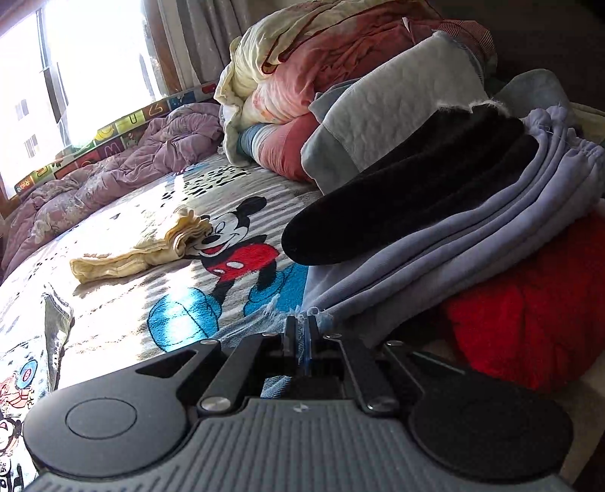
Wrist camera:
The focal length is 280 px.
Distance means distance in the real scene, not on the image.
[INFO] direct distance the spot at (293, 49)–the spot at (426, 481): 0.56 m.
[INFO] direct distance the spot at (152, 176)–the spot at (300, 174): 1.01 m.
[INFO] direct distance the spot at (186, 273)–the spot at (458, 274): 0.29 m.
